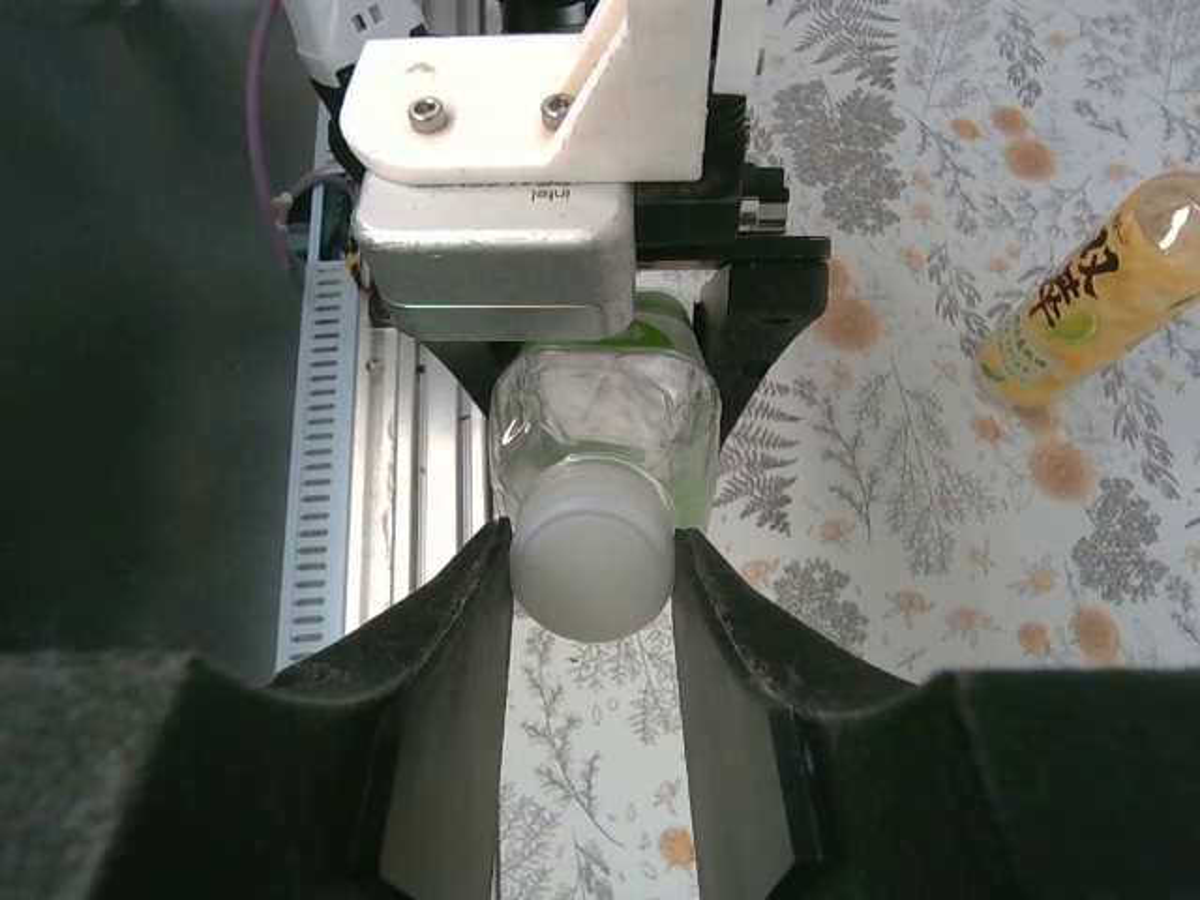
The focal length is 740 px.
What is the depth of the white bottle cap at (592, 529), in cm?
14.4
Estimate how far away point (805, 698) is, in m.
0.07
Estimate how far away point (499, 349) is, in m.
0.20
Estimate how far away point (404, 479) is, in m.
0.49
